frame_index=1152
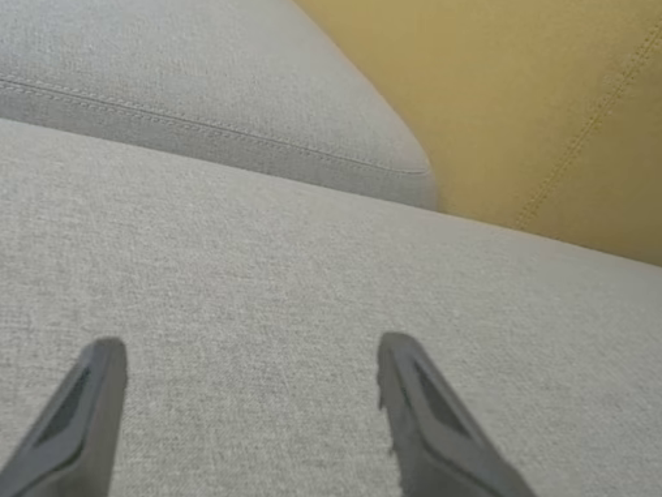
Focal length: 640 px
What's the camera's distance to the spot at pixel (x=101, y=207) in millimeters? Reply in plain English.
I'd say 261mm.
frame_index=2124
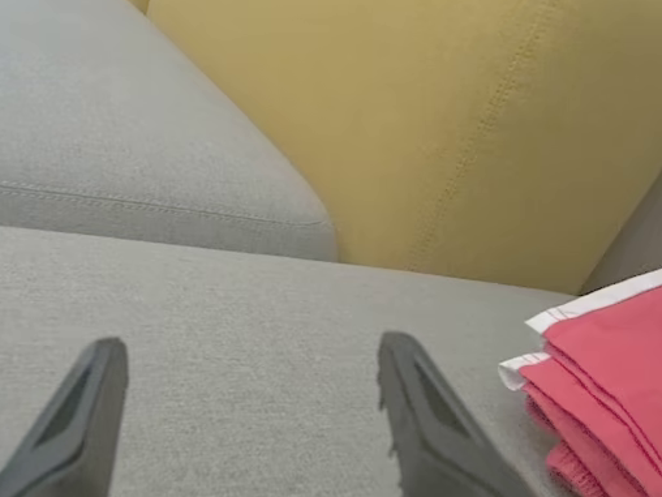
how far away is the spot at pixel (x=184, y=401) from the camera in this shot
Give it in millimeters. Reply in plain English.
Its depth is about 262mm.
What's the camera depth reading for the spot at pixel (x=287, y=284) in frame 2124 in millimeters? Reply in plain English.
Close to 409mm.
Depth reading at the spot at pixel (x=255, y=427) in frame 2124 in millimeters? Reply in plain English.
About 264mm from the camera.
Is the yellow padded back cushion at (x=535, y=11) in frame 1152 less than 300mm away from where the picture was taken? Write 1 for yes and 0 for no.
0
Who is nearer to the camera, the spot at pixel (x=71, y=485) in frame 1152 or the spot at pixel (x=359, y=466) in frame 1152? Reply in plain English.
Should be the spot at pixel (x=71, y=485) in frame 1152.
